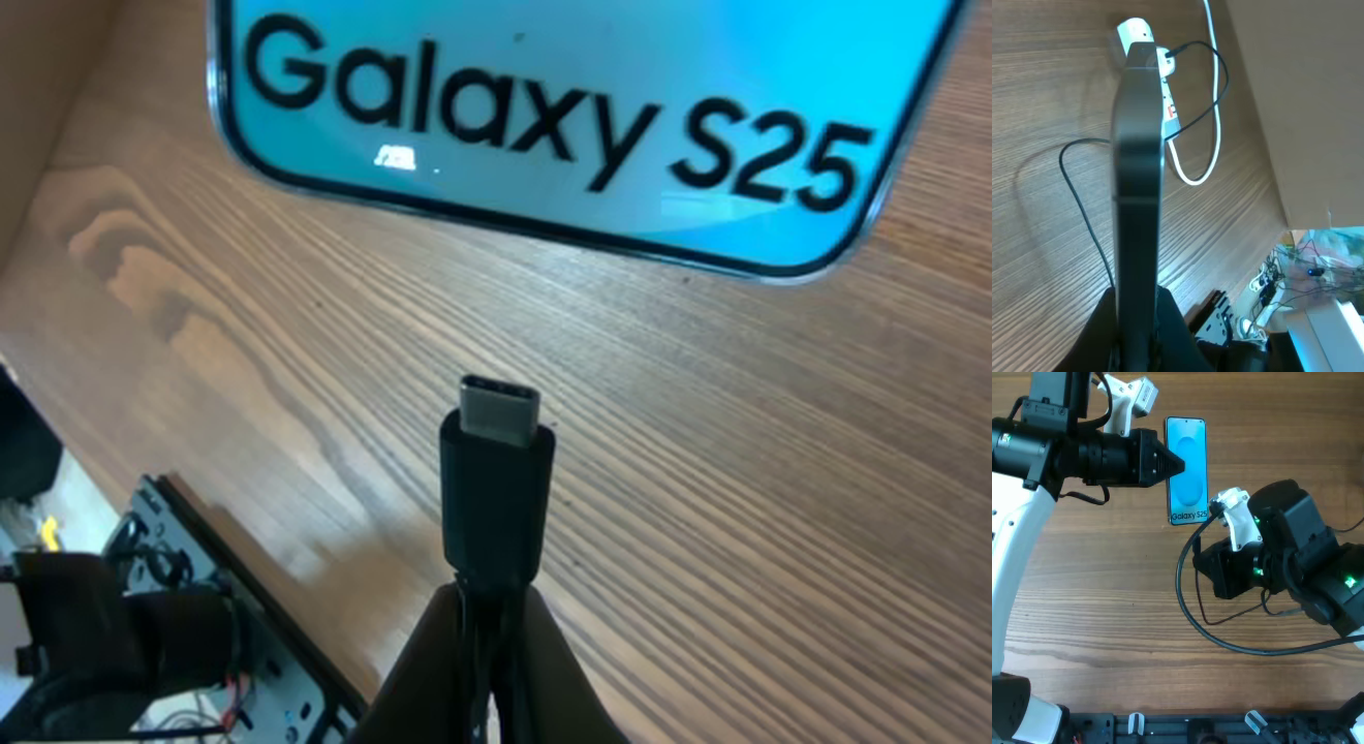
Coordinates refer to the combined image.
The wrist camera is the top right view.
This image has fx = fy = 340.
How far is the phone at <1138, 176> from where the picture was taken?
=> 2.2 in
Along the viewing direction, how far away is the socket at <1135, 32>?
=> 21.3 in
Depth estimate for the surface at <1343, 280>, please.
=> 93.9 in
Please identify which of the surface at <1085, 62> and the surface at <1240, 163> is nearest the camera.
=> the surface at <1085, 62>
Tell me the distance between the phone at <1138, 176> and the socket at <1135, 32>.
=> 21.6 in
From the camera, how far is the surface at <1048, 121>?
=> 16.7 in
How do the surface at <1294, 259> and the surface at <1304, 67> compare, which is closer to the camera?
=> the surface at <1304, 67>
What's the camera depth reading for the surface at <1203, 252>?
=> 25.7 in
